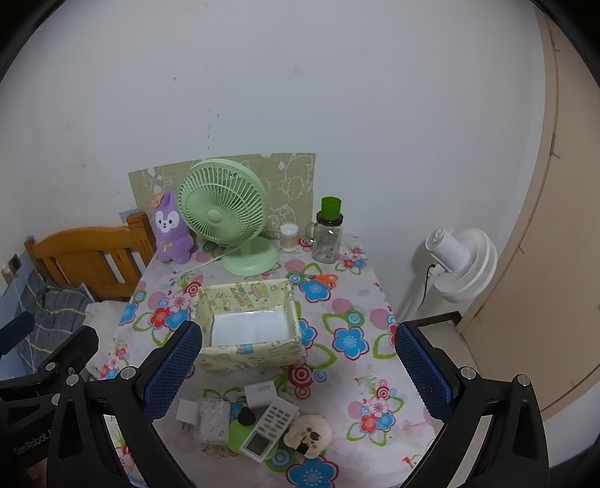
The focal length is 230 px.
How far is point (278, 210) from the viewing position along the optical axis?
0.712 meters

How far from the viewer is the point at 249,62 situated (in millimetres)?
420

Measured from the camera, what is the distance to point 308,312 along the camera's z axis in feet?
1.741

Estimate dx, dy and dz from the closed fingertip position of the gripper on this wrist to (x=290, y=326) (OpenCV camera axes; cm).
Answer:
(-1.7, 10.0, 31.3)

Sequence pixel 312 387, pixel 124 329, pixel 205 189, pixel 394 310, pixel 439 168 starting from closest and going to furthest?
1. pixel 312 387
2. pixel 205 189
3. pixel 124 329
4. pixel 439 168
5. pixel 394 310

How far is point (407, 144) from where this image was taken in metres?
0.595

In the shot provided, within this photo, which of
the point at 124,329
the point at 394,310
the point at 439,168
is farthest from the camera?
the point at 394,310

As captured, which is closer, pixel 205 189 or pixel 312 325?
pixel 205 189

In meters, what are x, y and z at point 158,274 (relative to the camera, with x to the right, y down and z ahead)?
(-0.430, 0.053, 0.614)

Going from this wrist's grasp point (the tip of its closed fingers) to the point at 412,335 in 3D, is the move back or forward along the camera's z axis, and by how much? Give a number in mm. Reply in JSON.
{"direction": "back", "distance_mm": 37}

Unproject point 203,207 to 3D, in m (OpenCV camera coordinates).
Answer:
(-0.198, -0.104, 0.445)

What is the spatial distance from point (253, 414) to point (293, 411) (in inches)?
2.99

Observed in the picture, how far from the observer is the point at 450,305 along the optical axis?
1211 mm

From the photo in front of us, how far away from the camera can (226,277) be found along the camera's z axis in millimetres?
616

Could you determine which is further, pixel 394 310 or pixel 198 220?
pixel 394 310

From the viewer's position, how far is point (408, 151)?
609 millimetres

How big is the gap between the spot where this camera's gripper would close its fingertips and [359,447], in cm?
34.6

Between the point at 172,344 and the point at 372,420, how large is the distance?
398 millimetres

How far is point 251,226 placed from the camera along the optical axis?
1.611ft

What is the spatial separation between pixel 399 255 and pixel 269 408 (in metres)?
0.765

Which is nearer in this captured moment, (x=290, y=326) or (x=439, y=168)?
(x=290, y=326)

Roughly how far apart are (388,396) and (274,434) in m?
0.224

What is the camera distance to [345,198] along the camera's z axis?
0.704 m

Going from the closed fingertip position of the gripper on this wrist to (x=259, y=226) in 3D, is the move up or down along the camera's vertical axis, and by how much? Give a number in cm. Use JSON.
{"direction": "up", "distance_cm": 10.5}

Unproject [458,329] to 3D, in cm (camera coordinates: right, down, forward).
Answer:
(107.7, 48.6, 122.4)

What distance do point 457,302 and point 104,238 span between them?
131.2cm

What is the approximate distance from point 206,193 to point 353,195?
45.5cm
